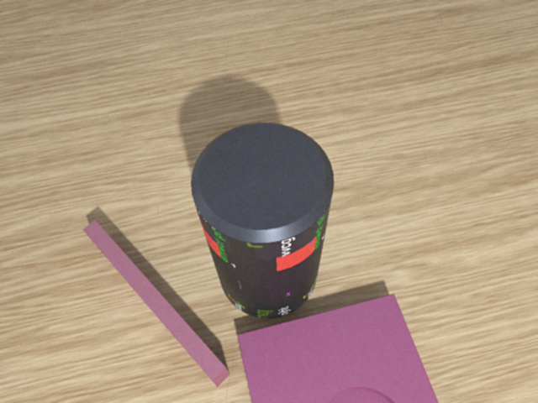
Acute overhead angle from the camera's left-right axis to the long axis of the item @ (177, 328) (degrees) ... 46
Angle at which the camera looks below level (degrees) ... 60
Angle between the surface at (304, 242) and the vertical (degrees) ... 0
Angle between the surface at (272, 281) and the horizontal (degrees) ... 90
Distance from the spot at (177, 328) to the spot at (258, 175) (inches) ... 4.7
